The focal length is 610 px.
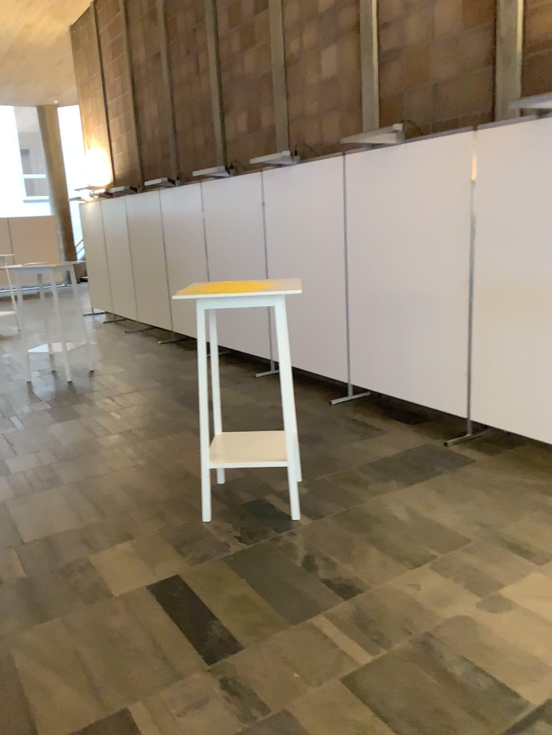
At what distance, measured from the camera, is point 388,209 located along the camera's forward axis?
14.2 ft

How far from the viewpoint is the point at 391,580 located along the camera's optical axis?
2.53 metres

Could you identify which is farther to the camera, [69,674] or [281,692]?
[69,674]

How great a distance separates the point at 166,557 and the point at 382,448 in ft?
5.56

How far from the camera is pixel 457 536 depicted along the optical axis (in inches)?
112

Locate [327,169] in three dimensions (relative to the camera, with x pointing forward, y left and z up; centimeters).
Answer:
(474, -39, 153)

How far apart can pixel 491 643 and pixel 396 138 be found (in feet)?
11.2

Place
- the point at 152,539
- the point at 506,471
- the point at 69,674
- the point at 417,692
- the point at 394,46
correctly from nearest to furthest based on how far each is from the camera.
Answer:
the point at 417,692
the point at 69,674
the point at 152,539
the point at 506,471
the point at 394,46

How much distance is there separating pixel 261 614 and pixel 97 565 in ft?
2.79

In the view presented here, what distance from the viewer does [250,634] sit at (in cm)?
225

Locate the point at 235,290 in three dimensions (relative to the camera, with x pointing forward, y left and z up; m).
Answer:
(3.03, 0.21, 0.38)

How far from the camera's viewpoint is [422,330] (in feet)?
14.0

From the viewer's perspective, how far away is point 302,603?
95.3 inches

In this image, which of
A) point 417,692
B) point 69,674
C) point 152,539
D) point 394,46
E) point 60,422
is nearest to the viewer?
point 417,692

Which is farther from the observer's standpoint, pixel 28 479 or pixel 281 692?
pixel 28 479

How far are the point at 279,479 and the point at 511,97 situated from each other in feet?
8.59

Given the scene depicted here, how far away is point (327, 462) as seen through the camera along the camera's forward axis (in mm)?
3805

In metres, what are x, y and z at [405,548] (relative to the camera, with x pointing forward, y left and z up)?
(2.77, -0.58, -0.83)

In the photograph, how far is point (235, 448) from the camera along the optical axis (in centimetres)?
315

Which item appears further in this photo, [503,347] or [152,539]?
[503,347]

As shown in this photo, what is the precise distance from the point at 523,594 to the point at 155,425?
2.95 m

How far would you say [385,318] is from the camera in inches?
179

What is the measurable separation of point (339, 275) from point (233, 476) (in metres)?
1.99
